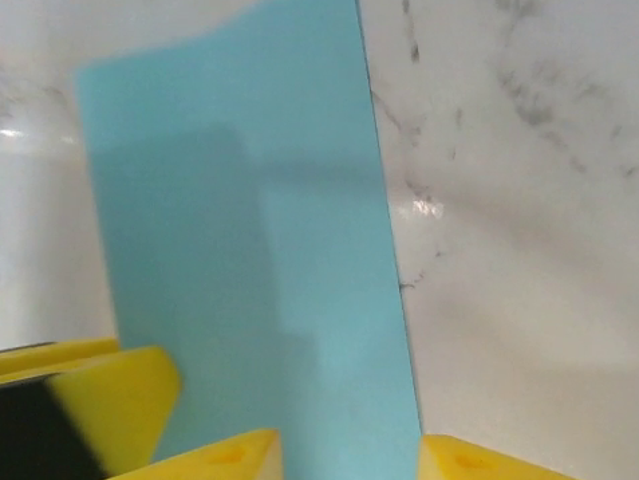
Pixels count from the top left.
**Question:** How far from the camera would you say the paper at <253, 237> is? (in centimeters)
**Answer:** 14.7cm.

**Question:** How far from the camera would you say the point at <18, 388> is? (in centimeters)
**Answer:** 12.1cm.

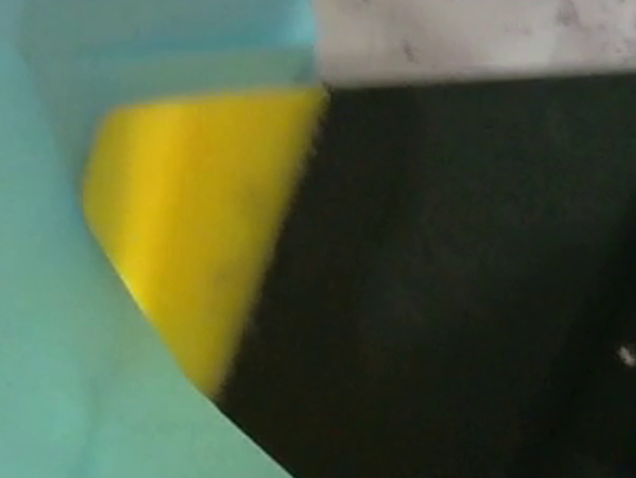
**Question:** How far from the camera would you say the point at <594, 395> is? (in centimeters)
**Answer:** 8.7cm.

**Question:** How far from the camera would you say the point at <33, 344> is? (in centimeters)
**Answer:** 11.1cm.

